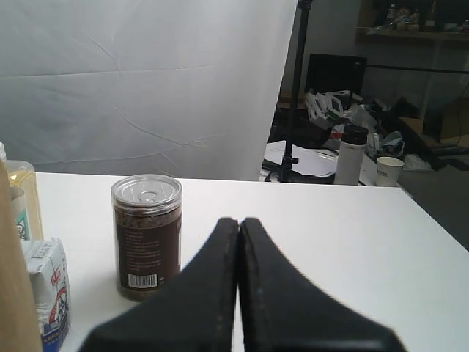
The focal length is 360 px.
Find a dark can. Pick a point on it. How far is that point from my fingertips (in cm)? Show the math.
Where the fingertips would meet: pixel (238, 262), depth ≈ 12.0 cm
Dark can: pixel (147, 201), depth ≈ 37.2 cm
Ahead = object depth - fingertip depth = 37.2 - 12.0 = 25.2 cm
Right of the fingertips ≈ -9.0 cm
Down from the fingertips ≈ 0.8 cm
Straight-line distance = √(ahead² + right² + down²) = √(25.2² + (-9.0)² + 0.8²) = 26.8 cm
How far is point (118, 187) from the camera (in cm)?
39.3
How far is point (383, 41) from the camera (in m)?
3.335
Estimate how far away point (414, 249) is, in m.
0.538
